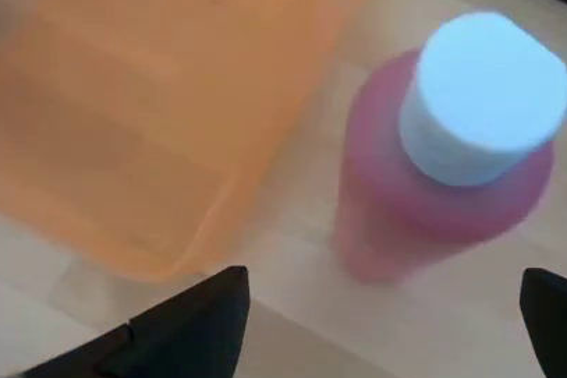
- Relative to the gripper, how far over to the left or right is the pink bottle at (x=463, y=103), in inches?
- Right 0.4 inches
